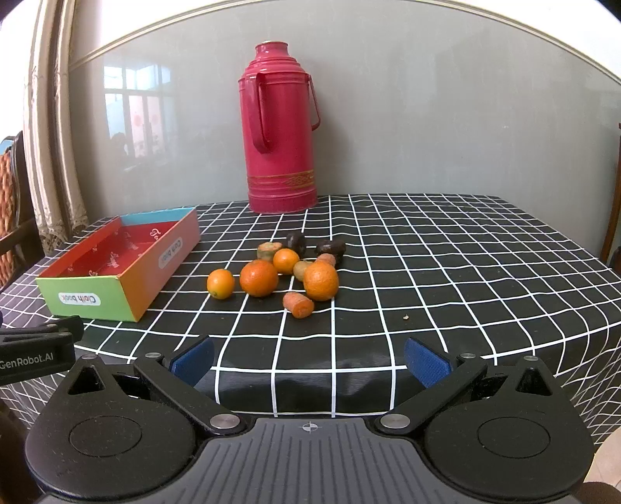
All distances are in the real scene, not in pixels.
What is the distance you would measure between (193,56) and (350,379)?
0.762m

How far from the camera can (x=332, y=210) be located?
557 mm

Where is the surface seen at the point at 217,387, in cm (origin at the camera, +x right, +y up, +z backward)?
(-7.3, -9.4, -20.7)

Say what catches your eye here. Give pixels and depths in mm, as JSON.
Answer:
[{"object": "tall red thermos", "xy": [281, 128], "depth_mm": 487}, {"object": "colourful open box", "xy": [96, 299], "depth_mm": 249}]

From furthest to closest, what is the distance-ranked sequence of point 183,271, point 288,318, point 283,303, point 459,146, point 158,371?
point 459,146 → point 183,271 → point 283,303 → point 288,318 → point 158,371

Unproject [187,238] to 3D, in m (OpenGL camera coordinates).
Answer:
(-0.182, 0.044, -0.404)

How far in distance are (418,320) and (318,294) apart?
98 mm

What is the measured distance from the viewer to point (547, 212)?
2.151 ft

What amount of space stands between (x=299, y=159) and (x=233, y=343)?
0.404 metres

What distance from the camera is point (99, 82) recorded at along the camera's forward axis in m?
0.540

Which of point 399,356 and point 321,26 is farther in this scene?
point 321,26

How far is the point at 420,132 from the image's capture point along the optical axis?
23.78 inches

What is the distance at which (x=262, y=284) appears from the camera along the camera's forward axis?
0.293 metres

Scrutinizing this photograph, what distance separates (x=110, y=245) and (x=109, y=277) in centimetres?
23.5

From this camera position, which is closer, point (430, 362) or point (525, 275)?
point (430, 362)

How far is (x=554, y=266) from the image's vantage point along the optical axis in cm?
31.0

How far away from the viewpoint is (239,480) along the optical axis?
0.039 m

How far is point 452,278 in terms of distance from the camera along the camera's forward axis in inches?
12.27
